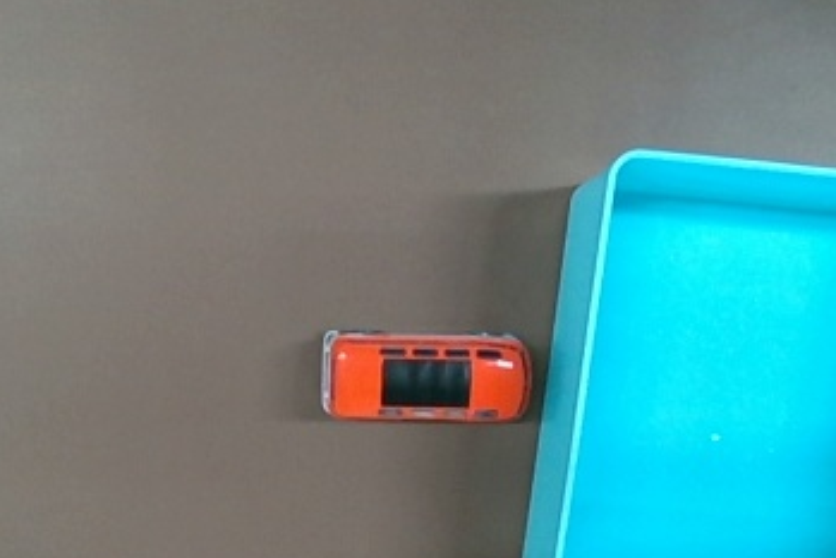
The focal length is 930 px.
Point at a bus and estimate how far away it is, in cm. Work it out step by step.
Position in the image: (427, 374)
Edge pixels: (322, 374), (530, 378)
Size in pixels = √((530 - 322)² + (378 - 374)²) = 208 px
Real size ≈ 11.8 cm
Distance = focal length × real size / size in pixels = 930 × 11.8 / 208 = 52.8 cm
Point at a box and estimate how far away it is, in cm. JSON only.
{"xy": [782, 472], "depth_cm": 58.8}
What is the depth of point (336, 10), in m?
0.538
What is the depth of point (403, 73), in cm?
54.4
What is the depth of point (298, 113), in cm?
54.8
